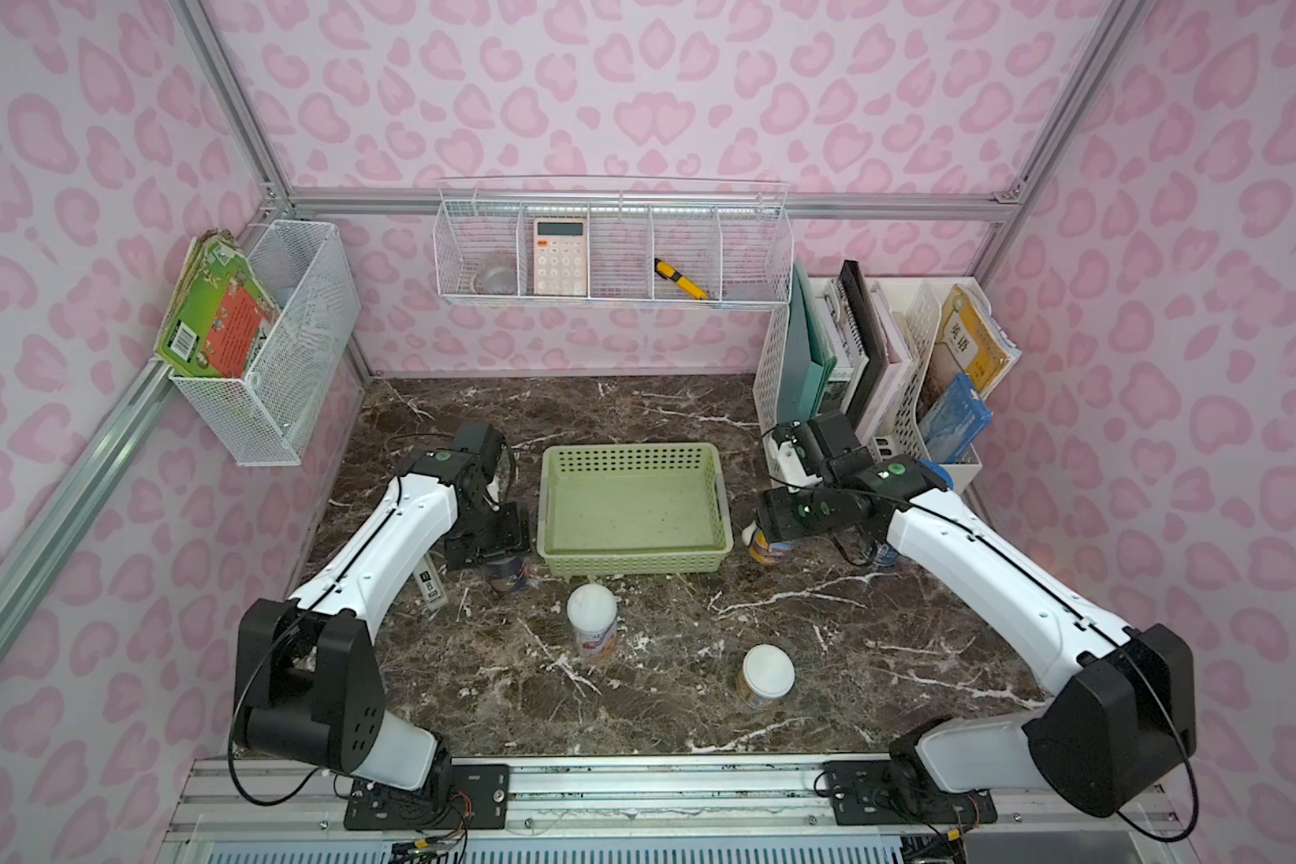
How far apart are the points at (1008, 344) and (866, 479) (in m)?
0.52
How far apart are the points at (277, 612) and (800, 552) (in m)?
0.77
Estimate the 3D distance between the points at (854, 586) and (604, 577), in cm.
39.9
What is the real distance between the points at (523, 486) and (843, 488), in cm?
60.5
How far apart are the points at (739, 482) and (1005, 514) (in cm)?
47.7
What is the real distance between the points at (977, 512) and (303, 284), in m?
1.14
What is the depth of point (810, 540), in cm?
98.1
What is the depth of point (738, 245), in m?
1.05
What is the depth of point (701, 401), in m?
1.19
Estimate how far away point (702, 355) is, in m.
1.24
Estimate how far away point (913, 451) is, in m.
1.03
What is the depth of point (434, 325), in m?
1.18
